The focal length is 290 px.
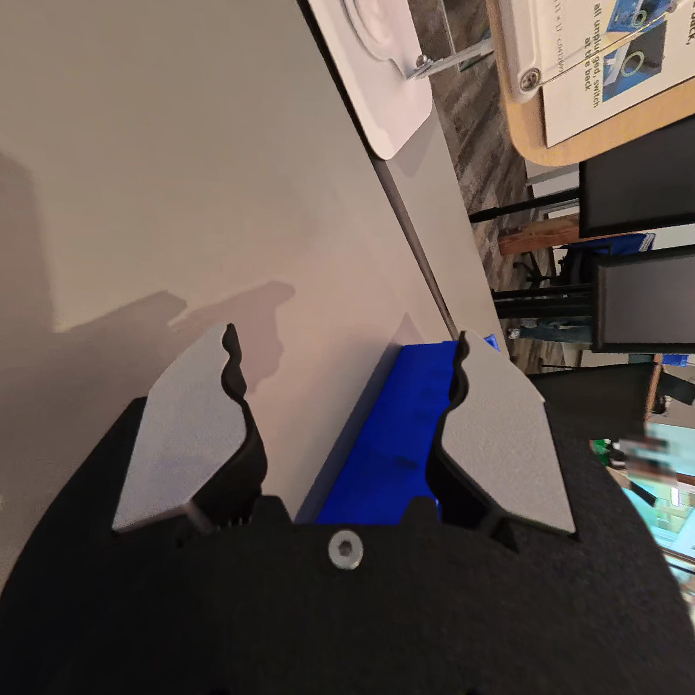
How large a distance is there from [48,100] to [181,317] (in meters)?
0.108

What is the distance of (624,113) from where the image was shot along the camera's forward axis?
21.1cm

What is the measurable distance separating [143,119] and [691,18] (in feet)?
1.068

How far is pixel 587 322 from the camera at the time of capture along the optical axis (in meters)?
3.283

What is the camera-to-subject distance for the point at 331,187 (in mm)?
257

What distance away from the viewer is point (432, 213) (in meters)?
0.393

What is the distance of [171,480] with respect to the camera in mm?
62

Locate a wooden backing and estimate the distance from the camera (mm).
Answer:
[534, 134], 228 mm

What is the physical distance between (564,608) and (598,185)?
1.027 metres

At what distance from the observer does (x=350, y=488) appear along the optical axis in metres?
0.265

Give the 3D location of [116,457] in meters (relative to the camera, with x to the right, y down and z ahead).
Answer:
(-0.053, 0.025, 0.066)

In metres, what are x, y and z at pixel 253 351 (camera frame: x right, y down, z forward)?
(-0.067, 0.003, 0.210)

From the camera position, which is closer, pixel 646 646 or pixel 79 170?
pixel 646 646

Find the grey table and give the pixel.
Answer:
[188,188]

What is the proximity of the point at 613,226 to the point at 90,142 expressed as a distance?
107.5 centimetres

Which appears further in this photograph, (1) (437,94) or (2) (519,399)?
(1) (437,94)

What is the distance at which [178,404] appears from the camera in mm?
80

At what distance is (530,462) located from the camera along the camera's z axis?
0.068 meters

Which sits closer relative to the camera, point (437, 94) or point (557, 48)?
point (557, 48)
